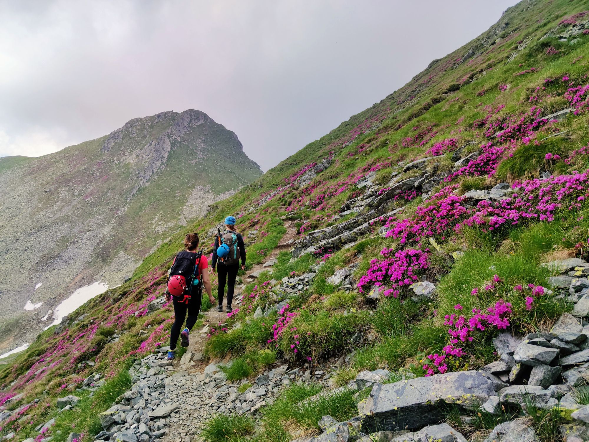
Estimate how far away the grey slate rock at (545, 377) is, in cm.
246.3
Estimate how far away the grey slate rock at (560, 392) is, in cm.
222.7
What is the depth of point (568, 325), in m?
2.918
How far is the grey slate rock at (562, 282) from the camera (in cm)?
350.6
